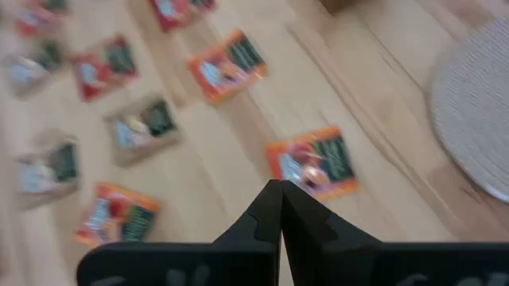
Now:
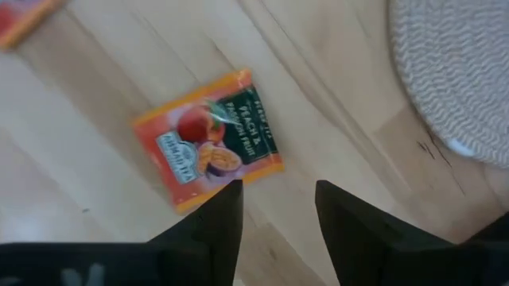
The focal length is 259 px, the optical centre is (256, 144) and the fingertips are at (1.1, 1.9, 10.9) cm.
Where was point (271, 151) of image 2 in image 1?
[350, 177]
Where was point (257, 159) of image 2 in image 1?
[340, 180]
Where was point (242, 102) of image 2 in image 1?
[332, 144]
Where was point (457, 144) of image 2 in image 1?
[492, 188]
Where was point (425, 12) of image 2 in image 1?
[453, 104]
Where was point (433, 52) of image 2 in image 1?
[462, 126]
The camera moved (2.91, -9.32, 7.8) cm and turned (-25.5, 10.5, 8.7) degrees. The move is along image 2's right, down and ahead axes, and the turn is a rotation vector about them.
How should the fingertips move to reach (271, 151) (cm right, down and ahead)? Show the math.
Match in image 1: (350, 177)
Lens distortion: small
Without the rotation = (350, 177) rotated by (25.5, -10.5, -8.7) degrees = (297, 49)
Parallax in y = 49 - 151 = -102 px
Pixels from centre = 49 - 144 = -95 px
Depth = (focal length · move down - pixels from centre · move ahead) / parallax = (259 · (-9.32) - (-95) · 7.8) / (-102) = (-2413.88 - (-741)) / (-102) = -1672.88 / (-102) = 16.4 cm
Right of the camera = (x - centre x) · depth / focal length = (271 - 256) · 16.4 / 259 = 0.9 cm
Down from the camera = (y - centre y) · depth / focal length = (151 - 144) · 16.4 / 259 = 0.4 cm
Offset = (right, down, depth) - fingertips = (0.9, 0.4, 16.4) - (1.1, 1.9, 10.9) = (-0.2, -1.5, 5.5) cm
Would the fingertips close on that exact spot? no
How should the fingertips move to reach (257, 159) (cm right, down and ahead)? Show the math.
Match in image 1: (340, 180)
Lens distortion: small
Without the rotation = (340, 180) rotated by (25.5, -10.5, -8.7) degrees = (288, 53)
Parallax in y = 53 - 159 = -106 px
Pixels from centre = 53 - 144 = -91 px
Depth = (focal length · move down - pixels from centre · move ahead) / parallax = (259 · (-9.32) - (-91) · 7.8) / (-106) = (-2413.88 - (-709.8)) / (-106) = -1704.08 / (-106) = 16.1 cm
Right of the camera = (x - centre x) · depth / focal length = (257 - 256) · 16.1 / 259 = 0.1 cm
Down from the camera = (y - centre y) · depth / focal length = (159 - 144) · 16.1 / 259 = 0.9 cm
Offset = (right, down, depth) - fingertips = (0.1, 0.9, 16.1) - (1.1, 1.9, 10.9) = (-1.0, -1.0, 5.2) cm
Would the fingertips close on that exact spot? no
